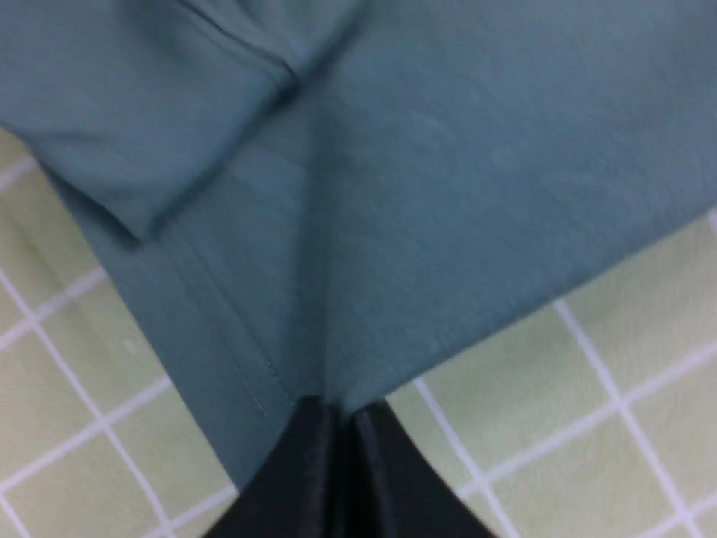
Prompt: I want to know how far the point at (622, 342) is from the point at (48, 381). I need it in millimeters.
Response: 177mm.

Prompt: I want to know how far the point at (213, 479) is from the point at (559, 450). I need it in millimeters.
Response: 108mm.

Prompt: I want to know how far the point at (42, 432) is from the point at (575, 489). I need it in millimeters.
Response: 169mm.

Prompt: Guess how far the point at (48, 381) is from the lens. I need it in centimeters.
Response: 21.3cm.

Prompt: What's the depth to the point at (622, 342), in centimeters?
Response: 20.1cm.

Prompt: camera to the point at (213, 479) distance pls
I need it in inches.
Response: 8.4in.

